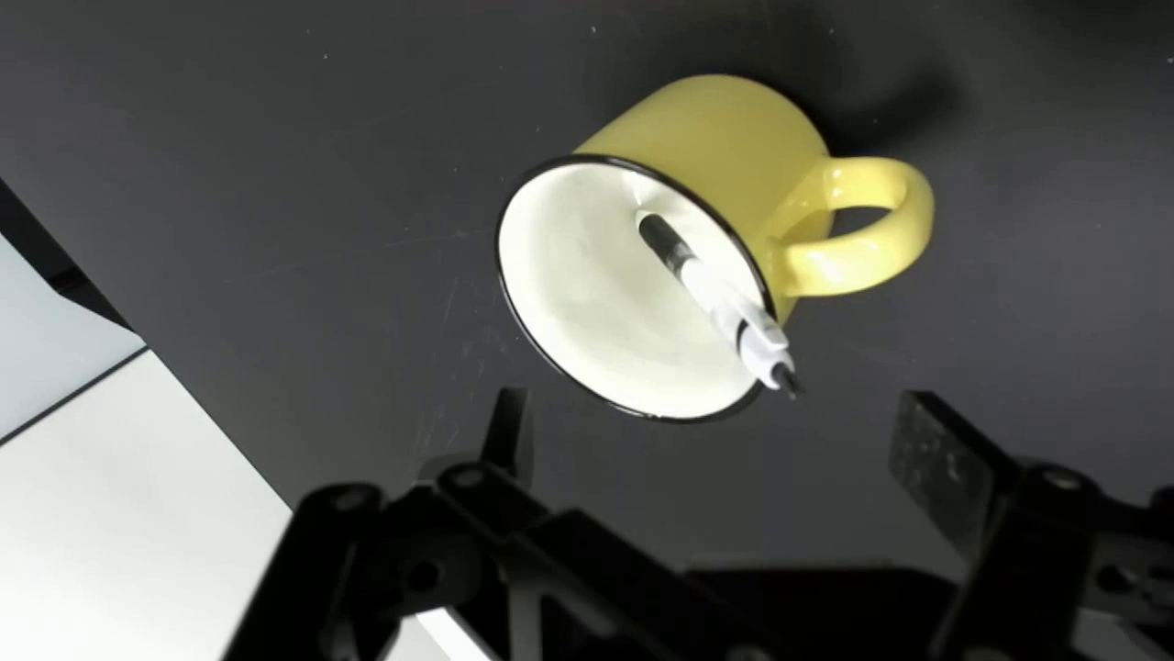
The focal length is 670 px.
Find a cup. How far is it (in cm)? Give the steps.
Position in the image: (711, 159)
Opposite edges: (610, 122), (780, 322)
Size in the image = sqrt((780 - 610)^2 + (322 - 122)^2) = 262 px
Physical size ≈ 7.7 cm
Depth = focal length * physical size / size in the image = 670 * 7.7 / 262 = 19.7 cm
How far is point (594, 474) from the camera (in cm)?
44.0
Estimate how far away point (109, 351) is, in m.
1.365
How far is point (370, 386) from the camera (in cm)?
53.0
